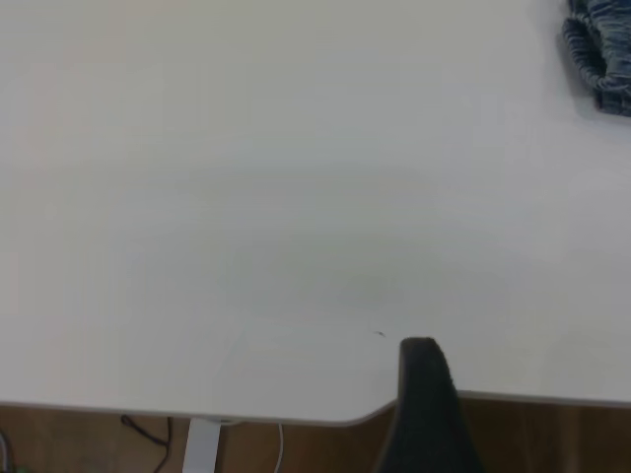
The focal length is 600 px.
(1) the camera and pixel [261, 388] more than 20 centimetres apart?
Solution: yep
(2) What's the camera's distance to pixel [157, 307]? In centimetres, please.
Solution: Roughly 39.5 centimetres.
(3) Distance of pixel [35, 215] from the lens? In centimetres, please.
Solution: 42.6 centimetres from the camera.
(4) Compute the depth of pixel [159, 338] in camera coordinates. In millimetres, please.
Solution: That's 385 millimetres.
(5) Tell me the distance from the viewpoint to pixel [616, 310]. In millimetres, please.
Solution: 389 millimetres, roughly.
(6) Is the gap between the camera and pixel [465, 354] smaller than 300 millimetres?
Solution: nope
